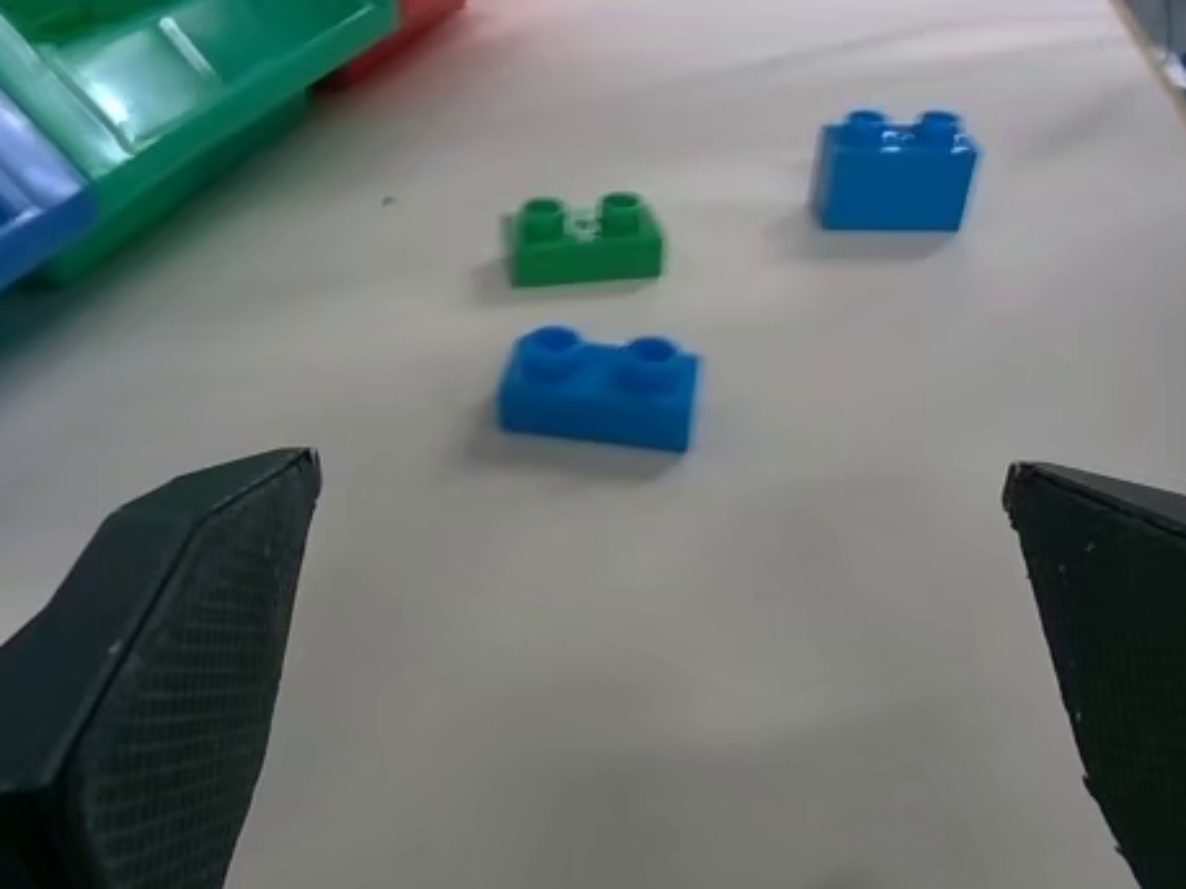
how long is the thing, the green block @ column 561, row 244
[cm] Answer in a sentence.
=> The real-world length of the green block @ column 561, row 244 comes to approximately 3.2cm.
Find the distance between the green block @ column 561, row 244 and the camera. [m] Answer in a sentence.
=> The green block @ column 561, row 244 is at a depth of 0.209m.
